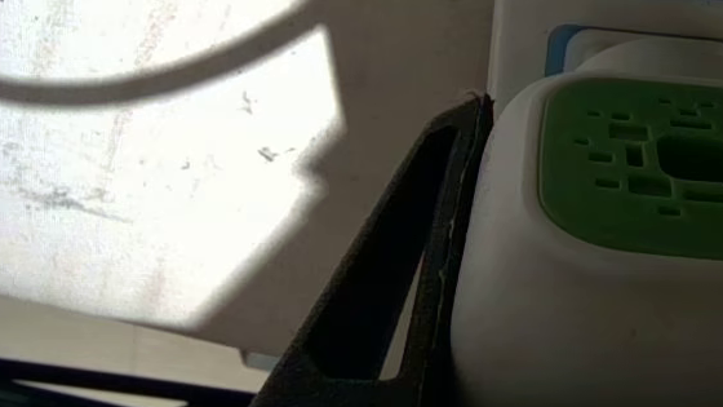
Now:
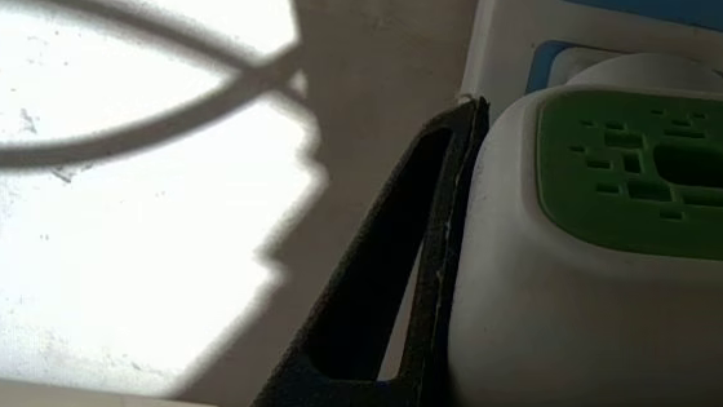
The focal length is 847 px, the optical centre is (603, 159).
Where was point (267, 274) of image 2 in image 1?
hidden
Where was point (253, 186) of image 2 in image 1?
hidden
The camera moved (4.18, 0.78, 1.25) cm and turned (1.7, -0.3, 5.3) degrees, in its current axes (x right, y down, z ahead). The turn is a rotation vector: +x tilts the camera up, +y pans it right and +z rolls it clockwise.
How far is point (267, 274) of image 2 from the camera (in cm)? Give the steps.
Match in image 1: hidden, so can't triangulate
Estimated depth ≈ 20.2 cm
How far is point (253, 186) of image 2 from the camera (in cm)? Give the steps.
Match in image 1: hidden, so can't triangulate
Estimated depth ≈ 18.8 cm
